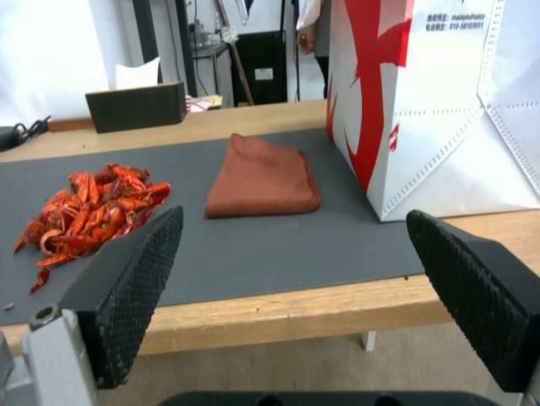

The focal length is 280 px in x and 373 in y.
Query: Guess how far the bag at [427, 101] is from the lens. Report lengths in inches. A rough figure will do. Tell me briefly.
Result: The depth is 11 inches.
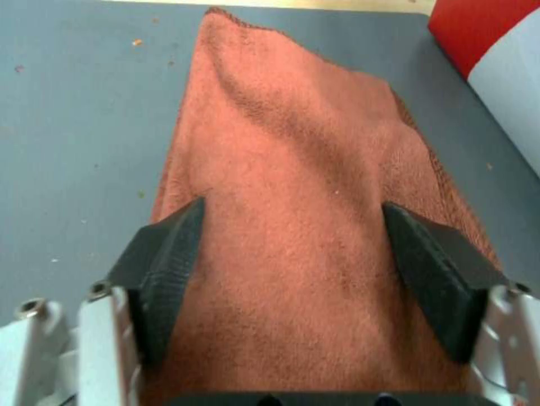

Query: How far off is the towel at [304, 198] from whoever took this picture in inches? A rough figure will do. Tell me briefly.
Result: 6 inches, roughly.
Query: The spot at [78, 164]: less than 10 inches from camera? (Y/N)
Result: Y.
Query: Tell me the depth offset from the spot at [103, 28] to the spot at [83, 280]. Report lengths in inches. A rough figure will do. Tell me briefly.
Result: -4 inches, approximately.
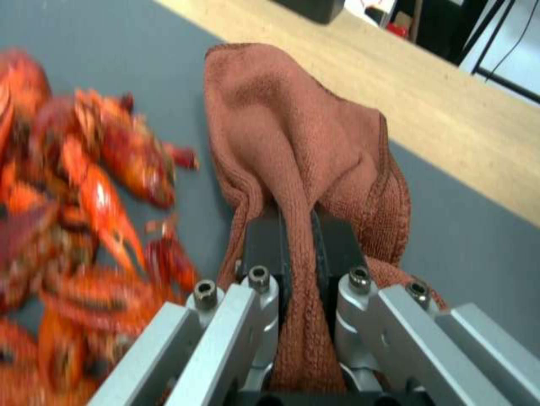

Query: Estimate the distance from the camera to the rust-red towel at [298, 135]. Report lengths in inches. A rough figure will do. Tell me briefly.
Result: I'd say 5 inches.
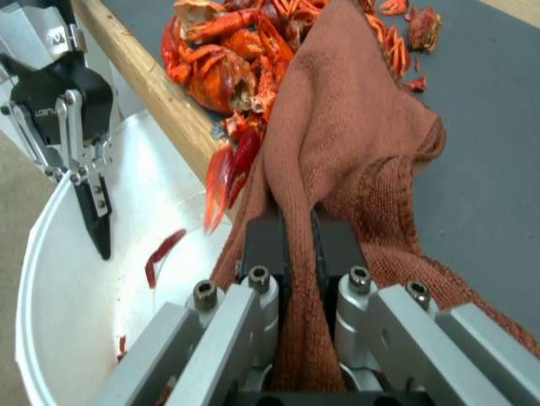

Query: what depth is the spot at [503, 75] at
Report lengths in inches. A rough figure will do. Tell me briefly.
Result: Estimated at 10 inches.
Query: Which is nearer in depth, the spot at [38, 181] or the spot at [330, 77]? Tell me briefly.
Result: The spot at [330, 77] is closer to the camera.
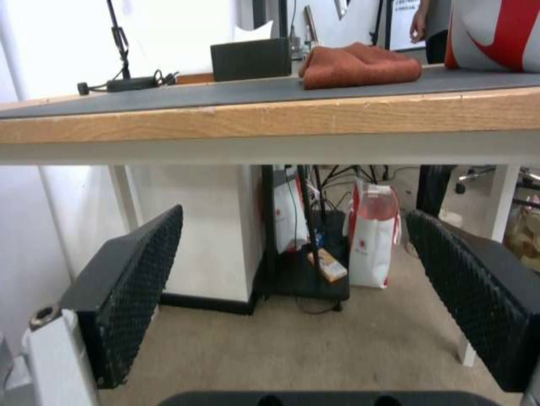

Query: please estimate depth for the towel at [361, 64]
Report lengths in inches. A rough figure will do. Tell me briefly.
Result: It's 13 inches away.
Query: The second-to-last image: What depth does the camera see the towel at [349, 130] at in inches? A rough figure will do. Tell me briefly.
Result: The camera is 5 inches from the towel at [349, 130].
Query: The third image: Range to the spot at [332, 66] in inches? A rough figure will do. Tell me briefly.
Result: Its depth is about 13 inches.
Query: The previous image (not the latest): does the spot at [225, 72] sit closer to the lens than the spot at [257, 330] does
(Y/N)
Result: N.
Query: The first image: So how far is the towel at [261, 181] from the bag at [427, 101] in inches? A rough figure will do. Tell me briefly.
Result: ~8 inches
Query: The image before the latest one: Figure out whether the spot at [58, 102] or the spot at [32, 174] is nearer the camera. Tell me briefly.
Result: The spot at [58, 102] is closest.
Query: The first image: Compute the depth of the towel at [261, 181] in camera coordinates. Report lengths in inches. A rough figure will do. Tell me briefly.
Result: Close to 15 inches.
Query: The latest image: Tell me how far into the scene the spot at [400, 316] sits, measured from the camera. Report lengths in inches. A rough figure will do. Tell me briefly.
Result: I'd say 44 inches.
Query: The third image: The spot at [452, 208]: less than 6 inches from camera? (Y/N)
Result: N.
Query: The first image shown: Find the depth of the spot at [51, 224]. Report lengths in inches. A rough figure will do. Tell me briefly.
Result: It's roughly 13 inches from the lens.
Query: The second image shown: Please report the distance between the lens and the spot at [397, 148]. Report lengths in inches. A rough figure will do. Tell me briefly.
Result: The depth is 6 inches.
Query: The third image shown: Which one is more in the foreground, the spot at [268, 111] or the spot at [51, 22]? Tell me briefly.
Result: It looks like the spot at [268, 111] is nearer.
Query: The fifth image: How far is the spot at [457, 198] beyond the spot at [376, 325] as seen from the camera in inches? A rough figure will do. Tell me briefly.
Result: by 32 inches
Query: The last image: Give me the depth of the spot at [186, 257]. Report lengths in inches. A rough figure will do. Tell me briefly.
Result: Roughly 47 inches.
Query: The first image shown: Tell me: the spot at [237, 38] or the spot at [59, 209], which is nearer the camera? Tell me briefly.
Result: The spot at [59, 209] is nearer the lens.
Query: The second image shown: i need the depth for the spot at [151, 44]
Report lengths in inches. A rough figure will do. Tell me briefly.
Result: Looks like 8 inches.
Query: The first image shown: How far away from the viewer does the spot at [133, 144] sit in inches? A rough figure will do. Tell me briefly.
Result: 25 inches or so.
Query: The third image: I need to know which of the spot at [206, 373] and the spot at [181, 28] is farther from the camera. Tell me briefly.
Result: Looks like the spot at [181, 28].
